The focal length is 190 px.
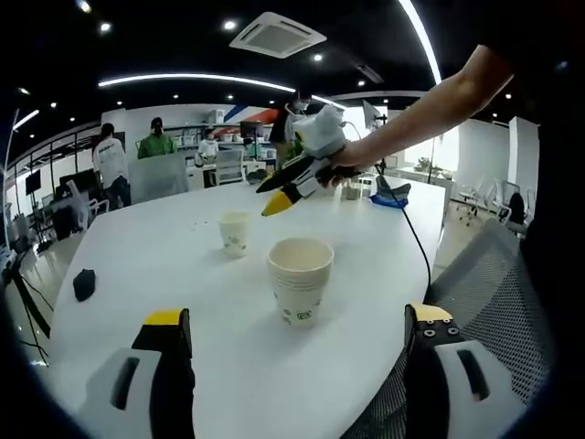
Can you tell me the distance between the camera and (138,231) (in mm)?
486

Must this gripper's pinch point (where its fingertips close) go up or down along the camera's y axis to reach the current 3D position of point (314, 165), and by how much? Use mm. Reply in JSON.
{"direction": "up", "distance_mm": 136}

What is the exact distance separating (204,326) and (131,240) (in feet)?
1.414

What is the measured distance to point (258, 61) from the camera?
2.944 meters

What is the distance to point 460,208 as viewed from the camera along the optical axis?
3464 millimetres

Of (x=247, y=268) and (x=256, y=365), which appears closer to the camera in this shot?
(x=256, y=365)

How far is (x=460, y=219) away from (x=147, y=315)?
4569 millimetres

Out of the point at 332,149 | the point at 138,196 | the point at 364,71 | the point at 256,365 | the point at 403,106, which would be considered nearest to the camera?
the point at 256,365

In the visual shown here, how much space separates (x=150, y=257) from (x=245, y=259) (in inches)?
9.65

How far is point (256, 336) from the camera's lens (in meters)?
0.215

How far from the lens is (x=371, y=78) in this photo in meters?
3.574

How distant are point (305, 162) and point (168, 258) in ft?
1.212

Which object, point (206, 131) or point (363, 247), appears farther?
point (206, 131)

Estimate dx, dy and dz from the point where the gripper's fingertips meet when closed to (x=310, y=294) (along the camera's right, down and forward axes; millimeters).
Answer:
(17, 30, 71)

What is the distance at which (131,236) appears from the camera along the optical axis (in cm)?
44.9

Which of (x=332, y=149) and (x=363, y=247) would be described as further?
(x=363, y=247)

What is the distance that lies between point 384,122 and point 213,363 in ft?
8.443

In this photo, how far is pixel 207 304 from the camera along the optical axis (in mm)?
260

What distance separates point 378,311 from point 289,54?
332.6 cm

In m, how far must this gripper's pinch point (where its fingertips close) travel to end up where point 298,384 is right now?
0.130

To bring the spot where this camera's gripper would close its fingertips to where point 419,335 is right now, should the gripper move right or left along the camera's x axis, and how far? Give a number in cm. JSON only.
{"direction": "right", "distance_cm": 5.9}

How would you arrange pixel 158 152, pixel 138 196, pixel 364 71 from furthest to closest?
pixel 364 71
pixel 158 152
pixel 138 196

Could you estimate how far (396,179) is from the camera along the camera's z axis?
1621mm

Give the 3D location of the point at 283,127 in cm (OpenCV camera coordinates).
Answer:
(-11.4, -81.5, 159.3)

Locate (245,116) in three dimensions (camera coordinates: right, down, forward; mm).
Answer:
(-1631, -3261, 5410)

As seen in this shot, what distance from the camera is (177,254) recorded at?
38.8cm

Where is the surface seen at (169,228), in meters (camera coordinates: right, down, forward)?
(-0.408, 0.030, 0.525)
